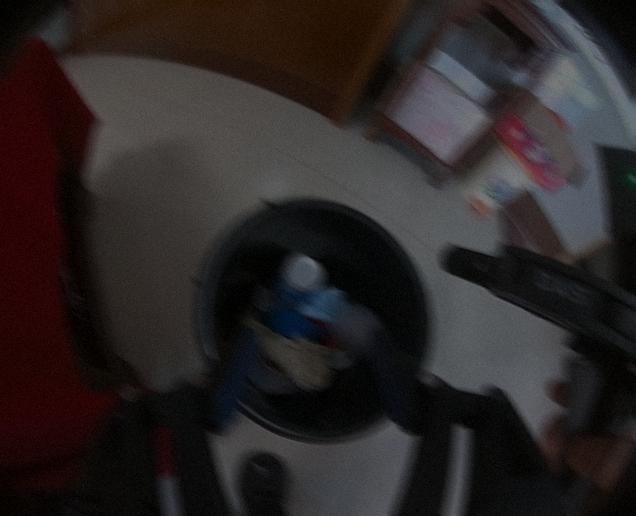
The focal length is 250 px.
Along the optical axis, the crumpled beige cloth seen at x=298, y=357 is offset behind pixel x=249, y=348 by 14.8 cm.
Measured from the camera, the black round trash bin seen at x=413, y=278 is 26.6 cm away.
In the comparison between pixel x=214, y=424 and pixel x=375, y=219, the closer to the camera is pixel x=214, y=424.
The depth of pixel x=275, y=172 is 57.0 cm.
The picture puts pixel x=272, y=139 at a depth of 61.1 cm.
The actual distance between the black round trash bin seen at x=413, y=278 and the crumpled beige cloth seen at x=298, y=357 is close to 15.9 cm.
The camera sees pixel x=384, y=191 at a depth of 65.9 cm.
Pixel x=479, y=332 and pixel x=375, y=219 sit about 47.8 cm from each other.
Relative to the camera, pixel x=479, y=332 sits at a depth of 59.6 cm.
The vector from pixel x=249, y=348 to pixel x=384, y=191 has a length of 65.9 cm.
